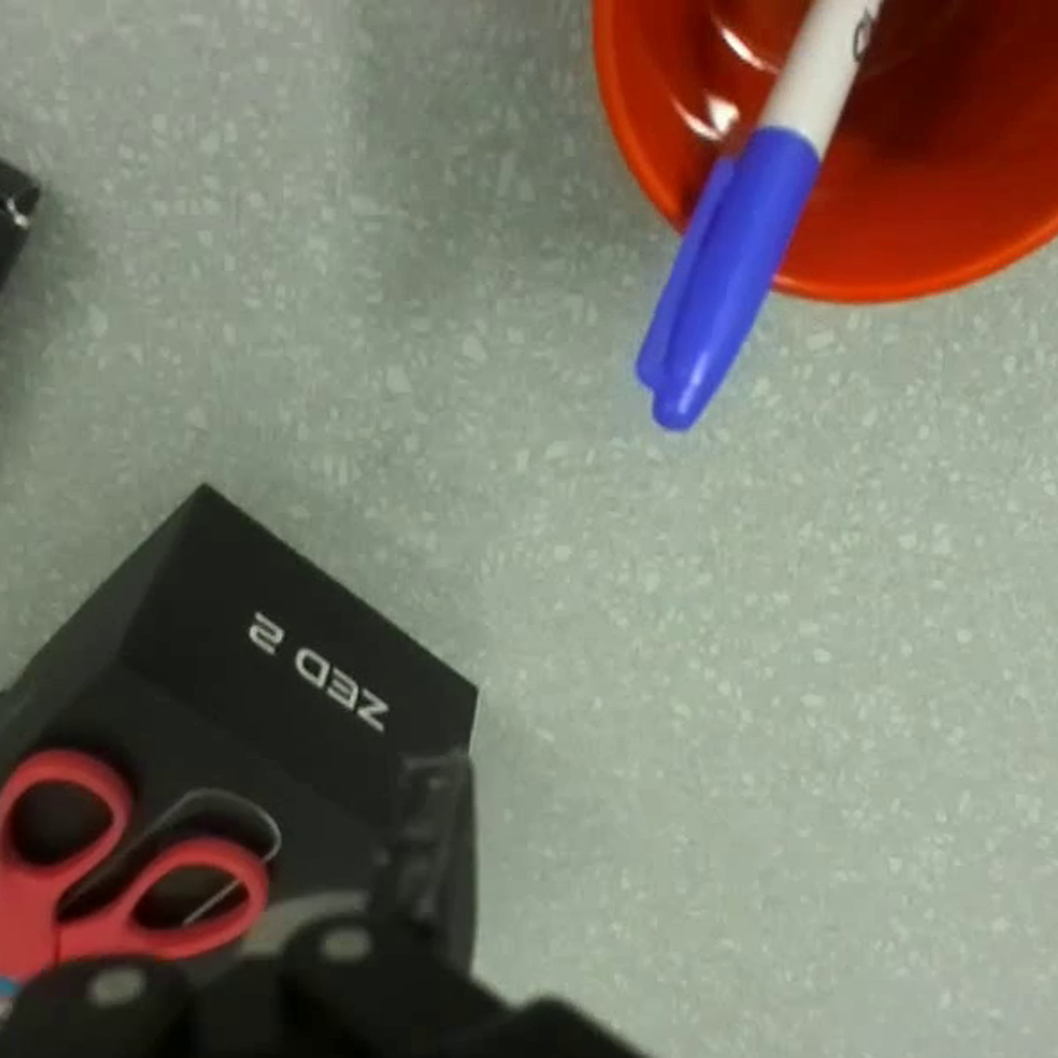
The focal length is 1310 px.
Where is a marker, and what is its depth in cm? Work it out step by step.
Location: (763, 180)
Endpoints: (706, 187), (797, 223)
Apparent span = sqrt((797 - 706)^2 + (223 - 187)^2) = 98 px
True span ≈ 1.5 cm
Distance from the camera = focal length * true span / apparent span = 1310 * 1.5 / 98 = 20.1 cm
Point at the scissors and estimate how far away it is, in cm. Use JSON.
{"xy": [27, 887], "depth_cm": 33.1}
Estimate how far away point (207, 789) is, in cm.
31.8
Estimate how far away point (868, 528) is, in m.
0.35
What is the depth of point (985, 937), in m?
0.45
